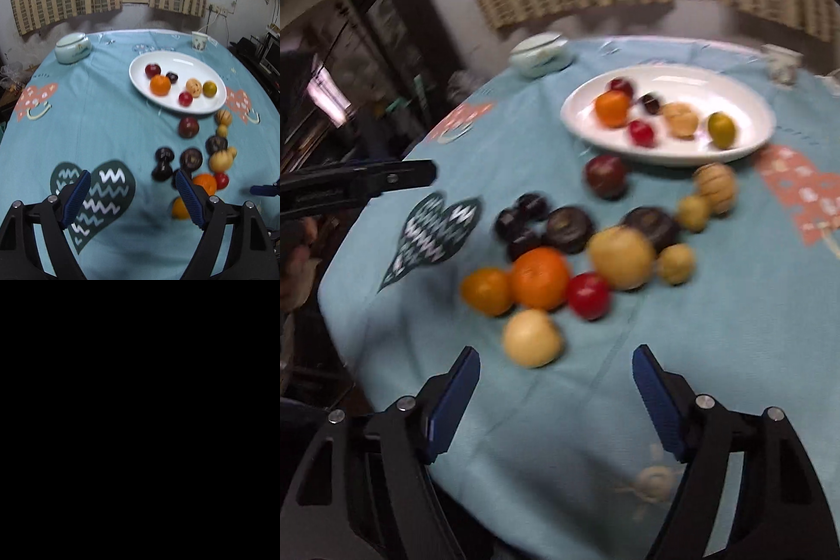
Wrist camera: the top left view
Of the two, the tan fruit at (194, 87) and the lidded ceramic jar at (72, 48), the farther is the lidded ceramic jar.
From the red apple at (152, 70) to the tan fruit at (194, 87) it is 10.5 centimeters.
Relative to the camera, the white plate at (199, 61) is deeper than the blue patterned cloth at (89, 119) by 8.5 centimeters.
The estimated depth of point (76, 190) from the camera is 8.1 centimeters.
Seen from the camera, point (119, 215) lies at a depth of 18.0 centimeters.
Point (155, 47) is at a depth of 42.7 centimeters.
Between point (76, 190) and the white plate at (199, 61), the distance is 44.4 centimeters.
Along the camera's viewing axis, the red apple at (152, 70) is 29.2 centimeters out.
